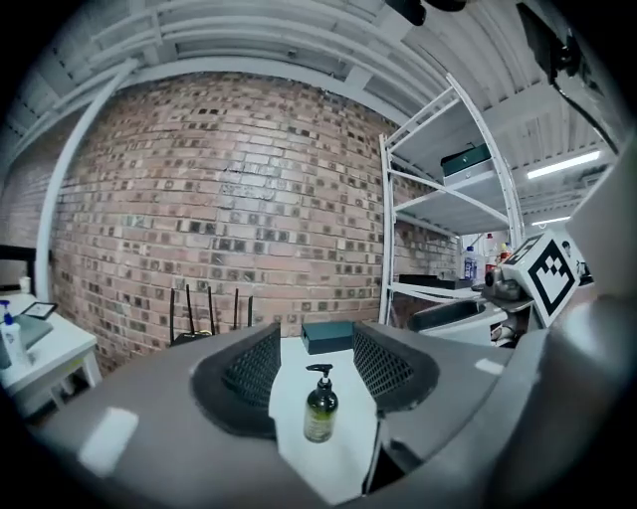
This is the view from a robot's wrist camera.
[request] How far does the spot at (323, 138) lie from the point of view of this shot?
[reply] 738 mm
[request] How far does the spot at (233, 298) lie from the point of view of this shot?
[reply] 557 mm
[request] How far does the spot at (190, 275) lie from the point of view of this shot?
[reply] 503 mm
[request] How far does the spot at (287, 182) lie from the point of view of this shot?
[reply] 657 mm
[request] How far does the spot at (422, 237) lie from the point of view of this shot?
[reply] 947 mm
[request] How far does the spot at (195, 300) lie from the point of view of this shot?
[reply] 503 mm
[request] the camera and the spot at (364, 185) less than 600 mm apart? Return a boolean.
[reply] false
[request] Could you work out the distance between the spot at (422, 237) and the spot at (287, 182)?
[reply] 961 mm
